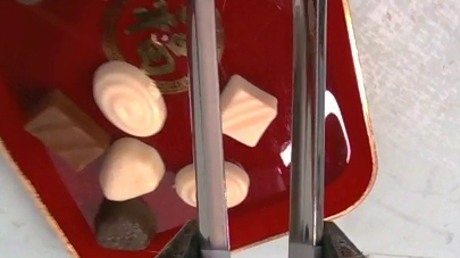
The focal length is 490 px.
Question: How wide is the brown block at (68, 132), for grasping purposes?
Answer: 2.3 cm.

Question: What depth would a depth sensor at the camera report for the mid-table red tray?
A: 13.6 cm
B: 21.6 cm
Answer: B

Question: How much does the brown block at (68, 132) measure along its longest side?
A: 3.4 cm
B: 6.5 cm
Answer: A

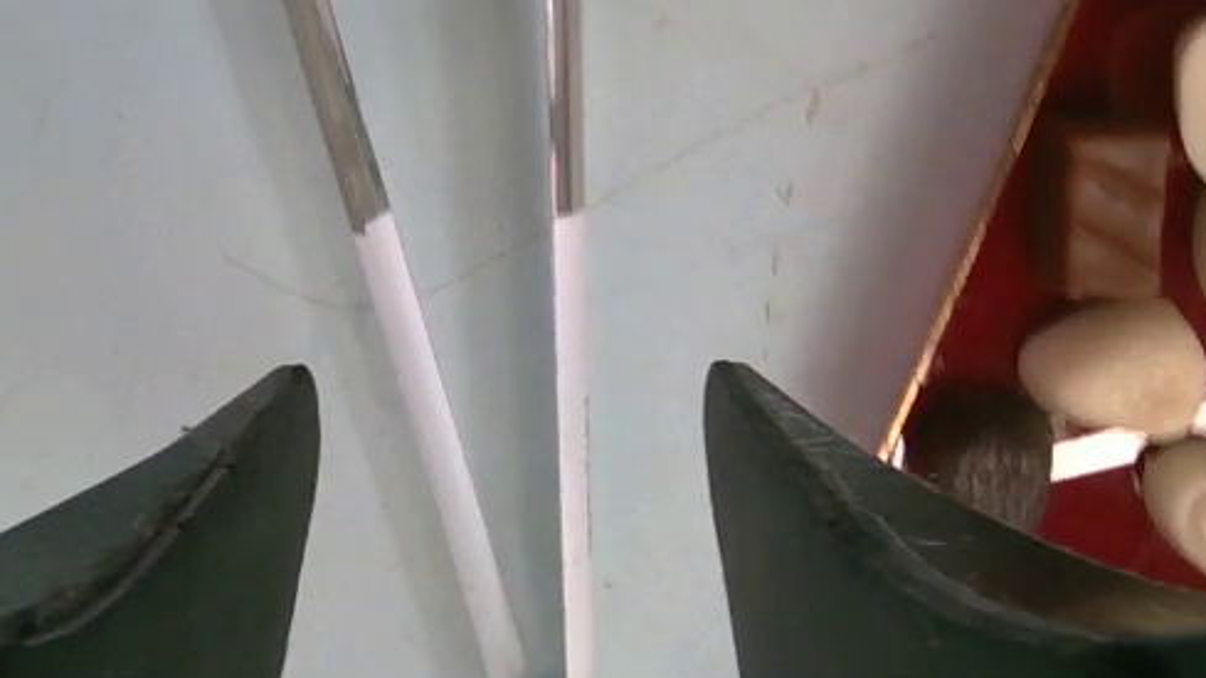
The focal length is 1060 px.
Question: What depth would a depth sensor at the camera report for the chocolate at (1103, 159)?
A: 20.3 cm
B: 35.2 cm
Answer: A

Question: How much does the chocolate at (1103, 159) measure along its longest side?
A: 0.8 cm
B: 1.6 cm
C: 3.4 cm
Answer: C

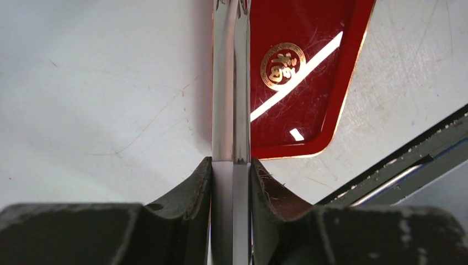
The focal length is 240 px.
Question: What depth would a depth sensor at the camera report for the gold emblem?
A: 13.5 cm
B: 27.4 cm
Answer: B

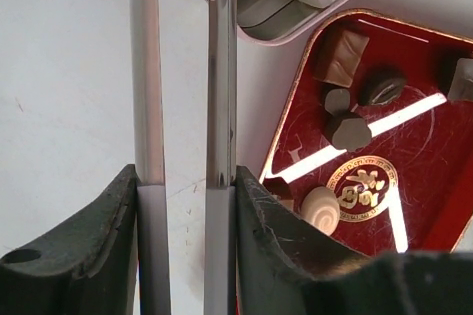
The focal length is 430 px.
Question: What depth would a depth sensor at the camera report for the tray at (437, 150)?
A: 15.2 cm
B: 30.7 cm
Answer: B

